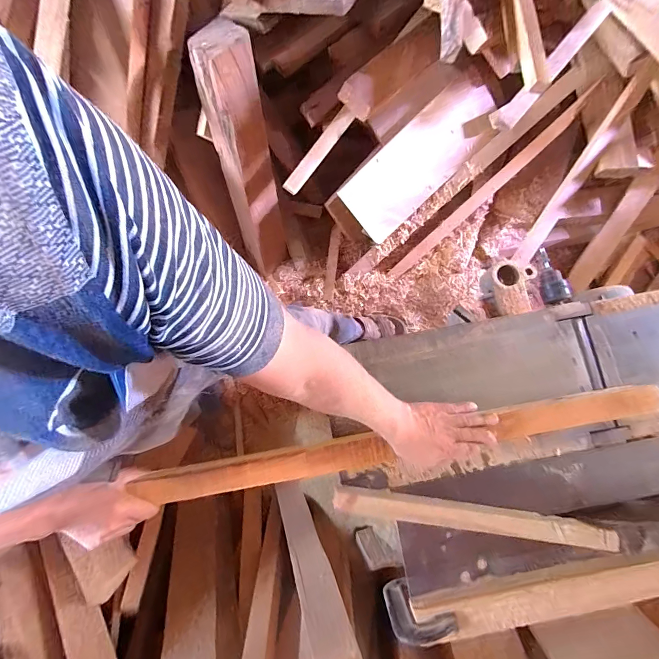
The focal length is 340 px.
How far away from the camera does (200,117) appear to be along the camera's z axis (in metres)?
1.00

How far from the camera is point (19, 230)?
0.383ft

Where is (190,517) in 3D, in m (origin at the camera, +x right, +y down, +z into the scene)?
(-0.390, 0.526, 0.959)

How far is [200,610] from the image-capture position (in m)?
0.77

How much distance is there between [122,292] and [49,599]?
3.218 feet

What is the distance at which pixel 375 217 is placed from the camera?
1082 millimetres

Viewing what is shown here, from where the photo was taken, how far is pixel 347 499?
0.55 meters

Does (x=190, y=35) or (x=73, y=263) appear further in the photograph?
(x=190, y=35)

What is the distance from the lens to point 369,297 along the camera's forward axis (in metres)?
1.24

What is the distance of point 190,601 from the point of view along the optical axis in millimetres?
785

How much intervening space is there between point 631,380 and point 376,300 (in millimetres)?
746

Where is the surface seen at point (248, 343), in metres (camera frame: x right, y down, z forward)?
(-0.058, 0.010, 0.243)

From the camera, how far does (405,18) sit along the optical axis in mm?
995

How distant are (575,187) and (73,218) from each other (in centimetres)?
137.3

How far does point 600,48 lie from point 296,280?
3.734 ft

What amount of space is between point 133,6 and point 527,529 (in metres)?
1.43

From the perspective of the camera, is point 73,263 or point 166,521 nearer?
point 73,263

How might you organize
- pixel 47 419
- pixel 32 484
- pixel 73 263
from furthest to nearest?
1. pixel 32 484
2. pixel 47 419
3. pixel 73 263

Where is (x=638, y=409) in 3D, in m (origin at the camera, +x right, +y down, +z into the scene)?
(0.504, 0.130, 0.560)

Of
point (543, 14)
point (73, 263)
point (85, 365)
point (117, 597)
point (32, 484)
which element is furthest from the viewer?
point (543, 14)

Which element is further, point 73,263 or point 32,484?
point 32,484

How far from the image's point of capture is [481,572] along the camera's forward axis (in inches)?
22.79

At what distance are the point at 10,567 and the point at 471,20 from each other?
173.3 centimetres
